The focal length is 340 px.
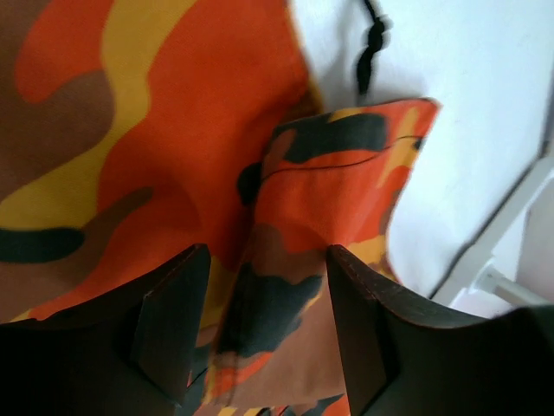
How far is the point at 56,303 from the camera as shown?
0.431 ft

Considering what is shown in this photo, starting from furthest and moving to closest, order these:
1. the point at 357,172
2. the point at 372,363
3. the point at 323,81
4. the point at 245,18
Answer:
the point at 323,81
the point at 357,172
the point at 245,18
the point at 372,363

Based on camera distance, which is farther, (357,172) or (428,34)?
(428,34)

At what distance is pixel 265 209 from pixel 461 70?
0.195m

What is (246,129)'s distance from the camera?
148 mm

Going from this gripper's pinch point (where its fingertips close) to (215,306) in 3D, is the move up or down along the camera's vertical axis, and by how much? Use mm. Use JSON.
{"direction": "down", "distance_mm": 34}

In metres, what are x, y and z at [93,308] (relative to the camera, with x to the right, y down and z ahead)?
(-0.043, 0.022, 0.078)

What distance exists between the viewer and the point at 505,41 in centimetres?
26.0

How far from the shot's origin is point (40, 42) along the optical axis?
95 millimetres

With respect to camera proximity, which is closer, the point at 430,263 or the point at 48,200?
the point at 48,200

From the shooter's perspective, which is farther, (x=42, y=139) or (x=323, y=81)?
(x=323, y=81)

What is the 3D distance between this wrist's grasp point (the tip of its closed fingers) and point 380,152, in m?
0.068

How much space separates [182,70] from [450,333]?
115 mm

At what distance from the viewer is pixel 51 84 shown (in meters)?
0.100

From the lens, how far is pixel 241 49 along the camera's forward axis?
13.0 cm

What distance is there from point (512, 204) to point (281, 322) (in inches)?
15.61

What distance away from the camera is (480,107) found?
0.281 meters

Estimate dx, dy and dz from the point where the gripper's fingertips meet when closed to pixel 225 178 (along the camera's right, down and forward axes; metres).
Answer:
(-0.018, -0.032, 0.002)

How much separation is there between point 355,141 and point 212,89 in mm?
62

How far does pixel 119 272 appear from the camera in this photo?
0.459ft

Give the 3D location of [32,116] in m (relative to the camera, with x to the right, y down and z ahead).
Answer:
(-0.074, -0.029, 0.101)

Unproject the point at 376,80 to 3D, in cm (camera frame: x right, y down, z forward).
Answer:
(5.5, -7.5, 19.1)

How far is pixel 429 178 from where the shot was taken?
280 mm

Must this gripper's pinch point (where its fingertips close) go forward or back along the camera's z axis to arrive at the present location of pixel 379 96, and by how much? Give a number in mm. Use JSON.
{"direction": "forward", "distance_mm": 49}

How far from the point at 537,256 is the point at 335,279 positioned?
0.711 metres

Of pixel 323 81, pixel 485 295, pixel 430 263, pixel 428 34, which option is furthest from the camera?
pixel 485 295

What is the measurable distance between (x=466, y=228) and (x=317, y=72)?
1.000ft
